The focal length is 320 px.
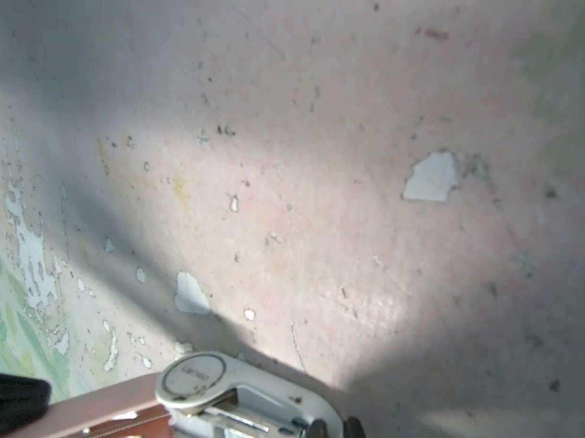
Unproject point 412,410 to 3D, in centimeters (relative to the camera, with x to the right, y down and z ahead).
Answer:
(3.3, 4.9, 8.0)

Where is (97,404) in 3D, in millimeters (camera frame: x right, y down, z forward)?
(-60, 55, 104)

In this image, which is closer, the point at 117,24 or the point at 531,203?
the point at 531,203

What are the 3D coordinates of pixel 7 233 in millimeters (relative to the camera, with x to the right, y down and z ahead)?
(-184, 11, 236)

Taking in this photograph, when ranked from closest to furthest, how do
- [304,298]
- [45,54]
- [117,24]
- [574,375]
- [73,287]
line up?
[574,375] → [304,298] → [117,24] → [45,54] → [73,287]

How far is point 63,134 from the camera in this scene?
0.519 feet

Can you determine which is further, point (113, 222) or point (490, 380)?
point (113, 222)

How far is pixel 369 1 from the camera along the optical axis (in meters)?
0.069

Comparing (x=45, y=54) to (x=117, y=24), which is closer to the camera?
(x=117, y=24)

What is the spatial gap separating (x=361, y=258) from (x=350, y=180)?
0.062 feet

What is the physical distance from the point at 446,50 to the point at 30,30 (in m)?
0.167

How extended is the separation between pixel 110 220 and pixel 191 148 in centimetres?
6.7

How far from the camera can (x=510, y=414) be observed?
2.56 inches

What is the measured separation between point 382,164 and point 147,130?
0.087m

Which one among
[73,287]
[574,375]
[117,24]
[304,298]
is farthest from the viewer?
[73,287]

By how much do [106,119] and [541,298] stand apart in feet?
0.495

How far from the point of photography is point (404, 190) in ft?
0.232

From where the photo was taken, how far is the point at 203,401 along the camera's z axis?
97mm

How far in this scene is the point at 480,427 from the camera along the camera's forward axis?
0.228 feet

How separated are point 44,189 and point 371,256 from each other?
0.181 m

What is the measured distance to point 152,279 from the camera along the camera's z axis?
0.143 metres

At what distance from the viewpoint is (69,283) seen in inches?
7.75

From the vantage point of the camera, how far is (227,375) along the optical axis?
106 millimetres
